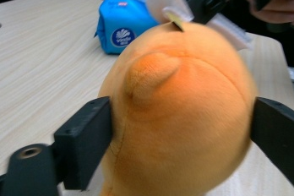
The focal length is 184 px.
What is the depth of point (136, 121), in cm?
8.1
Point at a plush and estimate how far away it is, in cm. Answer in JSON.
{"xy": [177, 111], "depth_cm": 7.8}
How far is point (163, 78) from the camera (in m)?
0.076
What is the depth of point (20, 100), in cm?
20.5
